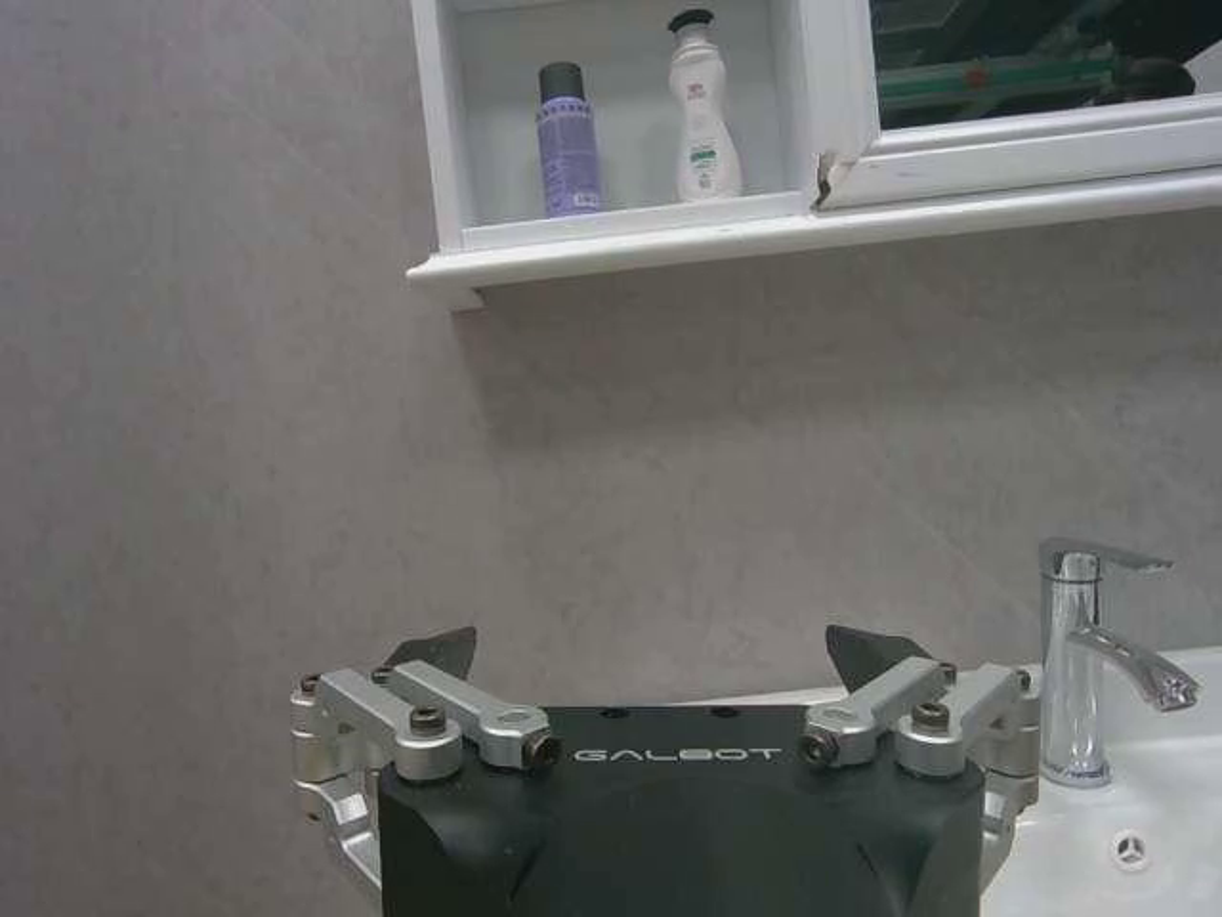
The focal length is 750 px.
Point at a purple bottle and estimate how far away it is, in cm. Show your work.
Location: (566, 115)
Edges: (559, 64), (574, 212)
Apparent span = √((574 − 559)² + (212 − 64)²) = 149 px
True span ≈ 11.4 cm
Distance from the camera = focal length × true span ÷ apparent span = 750 × 11.4 ÷ 149 = 57.4 cm
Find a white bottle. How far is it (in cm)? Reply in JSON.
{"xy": [711, 170], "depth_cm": 56.1}
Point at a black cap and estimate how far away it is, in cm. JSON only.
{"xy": [558, 77], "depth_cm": 56.3}
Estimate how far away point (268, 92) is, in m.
0.645
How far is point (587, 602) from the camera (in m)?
0.670
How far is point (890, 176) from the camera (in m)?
0.528
